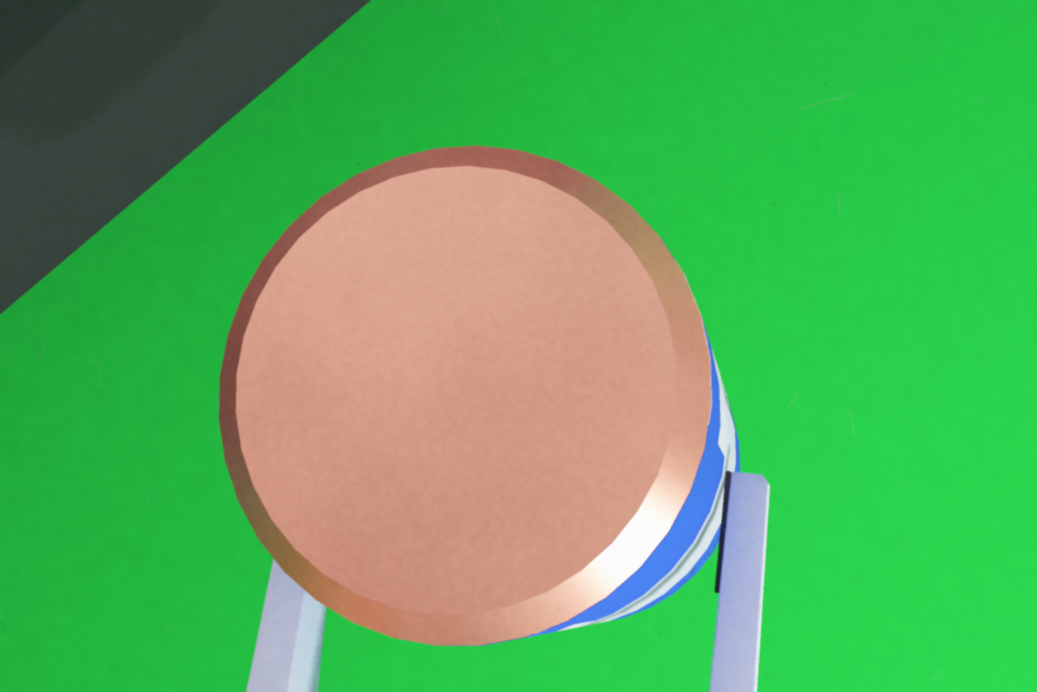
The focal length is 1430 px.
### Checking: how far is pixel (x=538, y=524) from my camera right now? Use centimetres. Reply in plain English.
It's roughly 17.8 centimetres from the lens.

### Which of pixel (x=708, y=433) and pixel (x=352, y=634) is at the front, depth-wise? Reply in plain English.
The nearer one is pixel (x=708, y=433).

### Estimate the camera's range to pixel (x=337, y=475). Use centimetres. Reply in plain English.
About 18.4 centimetres.

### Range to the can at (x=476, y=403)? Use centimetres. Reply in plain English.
The can at (x=476, y=403) sits about 18.2 centimetres away.

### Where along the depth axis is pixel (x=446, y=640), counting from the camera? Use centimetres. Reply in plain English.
Depth: 18.2 centimetres.

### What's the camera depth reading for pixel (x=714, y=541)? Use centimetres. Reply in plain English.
Looks like 27.4 centimetres.

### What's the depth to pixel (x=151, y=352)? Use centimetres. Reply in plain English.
About 47.8 centimetres from the camera.

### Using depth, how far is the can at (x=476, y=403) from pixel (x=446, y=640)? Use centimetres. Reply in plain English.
Estimated: 3.0 centimetres.

